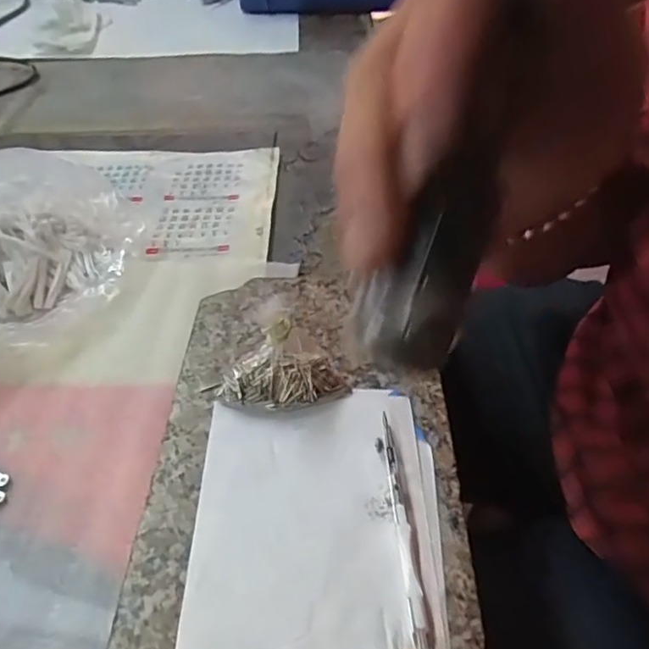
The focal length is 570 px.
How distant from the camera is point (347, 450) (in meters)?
0.251

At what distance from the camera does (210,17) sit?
0.827 meters

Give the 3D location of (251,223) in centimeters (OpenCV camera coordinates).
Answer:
(-5.7, -7.6, 42.8)

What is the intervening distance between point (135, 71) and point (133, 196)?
0.997 feet

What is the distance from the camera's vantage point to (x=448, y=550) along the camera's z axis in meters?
0.220

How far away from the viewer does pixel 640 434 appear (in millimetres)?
334

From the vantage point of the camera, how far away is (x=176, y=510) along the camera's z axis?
0.229 metres

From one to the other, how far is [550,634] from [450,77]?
0.363 m

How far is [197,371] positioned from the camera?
286 millimetres

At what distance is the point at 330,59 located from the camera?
67.1 centimetres

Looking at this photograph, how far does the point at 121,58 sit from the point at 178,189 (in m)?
0.338

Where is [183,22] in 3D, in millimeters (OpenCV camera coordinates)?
(-204, -430, 812)

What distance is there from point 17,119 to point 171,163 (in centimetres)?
22.2

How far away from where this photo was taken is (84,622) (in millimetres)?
222

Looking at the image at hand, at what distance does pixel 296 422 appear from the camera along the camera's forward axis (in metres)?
0.262

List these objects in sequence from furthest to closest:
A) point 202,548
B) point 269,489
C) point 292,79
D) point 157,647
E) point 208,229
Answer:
point 292,79
point 208,229
point 269,489
point 202,548
point 157,647

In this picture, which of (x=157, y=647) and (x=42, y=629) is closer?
(x=157, y=647)

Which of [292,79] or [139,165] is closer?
[139,165]

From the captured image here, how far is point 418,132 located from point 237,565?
0.549ft

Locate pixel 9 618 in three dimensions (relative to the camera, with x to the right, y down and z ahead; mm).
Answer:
(-133, 124, 224)

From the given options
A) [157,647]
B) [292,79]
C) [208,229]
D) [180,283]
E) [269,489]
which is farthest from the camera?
[292,79]

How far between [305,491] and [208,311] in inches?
5.04

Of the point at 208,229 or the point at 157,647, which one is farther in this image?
the point at 208,229
